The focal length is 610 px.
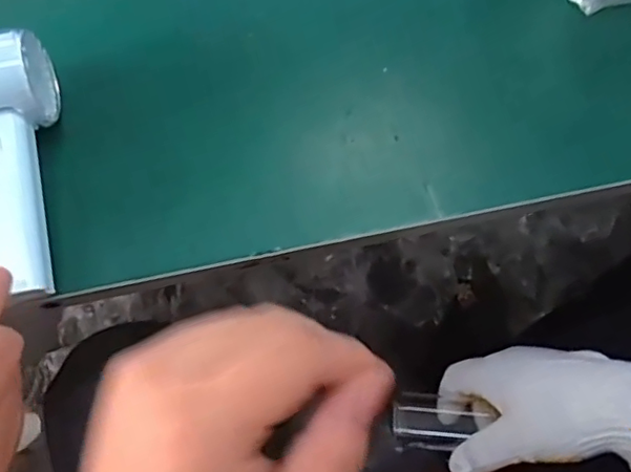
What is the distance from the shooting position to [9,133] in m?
0.315

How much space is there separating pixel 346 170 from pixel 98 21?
22.6 centimetres

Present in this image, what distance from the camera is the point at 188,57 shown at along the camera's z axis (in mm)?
461

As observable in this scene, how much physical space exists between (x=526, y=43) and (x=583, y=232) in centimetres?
71.7

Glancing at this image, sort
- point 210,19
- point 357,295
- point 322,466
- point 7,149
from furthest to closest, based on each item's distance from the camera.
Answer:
point 357,295, point 210,19, point 7,149, point 322,466

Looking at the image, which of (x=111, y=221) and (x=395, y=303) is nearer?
(x=111, y=221)

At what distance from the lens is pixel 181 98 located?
47.2 cm

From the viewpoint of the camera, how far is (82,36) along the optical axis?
439 mm

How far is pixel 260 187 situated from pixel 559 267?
31.92 inches

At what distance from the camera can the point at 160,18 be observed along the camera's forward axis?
1.464ft

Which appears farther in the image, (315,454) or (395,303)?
(395,303)

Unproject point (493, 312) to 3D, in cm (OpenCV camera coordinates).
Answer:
(30.2, 12.8, 105.3)

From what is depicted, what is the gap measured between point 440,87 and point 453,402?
0.830 feet

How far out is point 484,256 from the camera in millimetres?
1046

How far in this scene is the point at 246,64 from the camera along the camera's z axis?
466 millimetres

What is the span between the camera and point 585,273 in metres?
1.085

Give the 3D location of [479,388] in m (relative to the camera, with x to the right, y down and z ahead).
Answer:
(0.124, 0.115, 0.473)

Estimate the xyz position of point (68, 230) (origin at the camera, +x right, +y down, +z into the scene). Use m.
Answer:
(-0.191, -0.005, 0.459)

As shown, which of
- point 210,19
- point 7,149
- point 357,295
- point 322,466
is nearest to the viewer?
point 322,466

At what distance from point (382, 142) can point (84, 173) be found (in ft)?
0.777

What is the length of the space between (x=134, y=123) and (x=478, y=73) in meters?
0.266

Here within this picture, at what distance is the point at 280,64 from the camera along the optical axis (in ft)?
1.529

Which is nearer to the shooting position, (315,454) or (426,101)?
(315,454)
